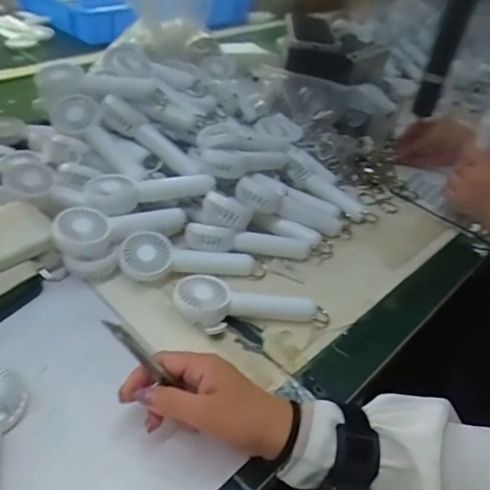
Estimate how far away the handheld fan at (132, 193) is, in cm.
54.5
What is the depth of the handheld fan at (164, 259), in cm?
53.3
